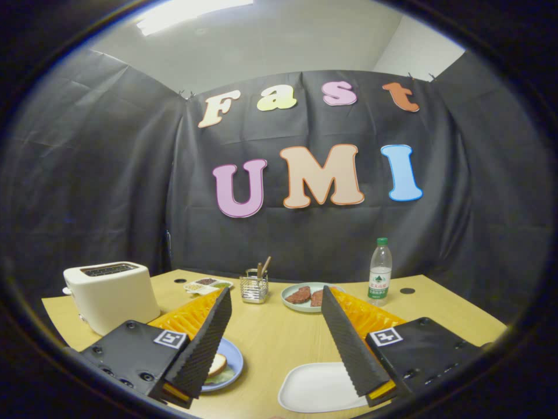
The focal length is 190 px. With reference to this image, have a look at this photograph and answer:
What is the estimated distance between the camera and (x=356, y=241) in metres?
0.78

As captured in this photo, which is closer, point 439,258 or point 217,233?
point 439,258

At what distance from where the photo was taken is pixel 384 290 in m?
0.42

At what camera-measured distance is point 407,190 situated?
0.70 metres

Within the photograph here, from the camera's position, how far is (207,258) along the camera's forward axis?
36.71 inches

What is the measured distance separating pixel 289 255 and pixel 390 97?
1121 millimetres

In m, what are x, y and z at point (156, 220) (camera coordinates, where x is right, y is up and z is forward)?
(-0.673, -0.064, 0.893)

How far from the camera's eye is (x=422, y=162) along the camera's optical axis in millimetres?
680

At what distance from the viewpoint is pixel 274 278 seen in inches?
33.89

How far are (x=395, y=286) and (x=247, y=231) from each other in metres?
0.71

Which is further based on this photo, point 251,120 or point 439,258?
point 251,120

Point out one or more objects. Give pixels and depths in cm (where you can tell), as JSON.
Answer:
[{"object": "clear water bottle", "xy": [379, 272]}, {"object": "white tray", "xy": [314, 387]}, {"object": "pale green plate", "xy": [305, 298], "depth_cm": 51.6}, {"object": "wire holder", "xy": [254, 288]}, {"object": "blue plate", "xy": [233, 363]}, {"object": "small divided dish", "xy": [207, 285], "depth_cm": 63.6}]

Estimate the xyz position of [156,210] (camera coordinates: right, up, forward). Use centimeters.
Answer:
(-67.5, -0.2, 89.9)

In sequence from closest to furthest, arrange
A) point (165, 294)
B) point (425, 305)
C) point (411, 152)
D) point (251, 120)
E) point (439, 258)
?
point (425, 305) → point (165, 294) → point (439, 258) → point (411, 152) → point (251, 120)

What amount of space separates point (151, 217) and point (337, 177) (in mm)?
973

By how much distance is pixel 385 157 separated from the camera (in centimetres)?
74.9

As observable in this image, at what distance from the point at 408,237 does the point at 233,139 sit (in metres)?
1.02

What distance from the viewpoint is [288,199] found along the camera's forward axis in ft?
2.86
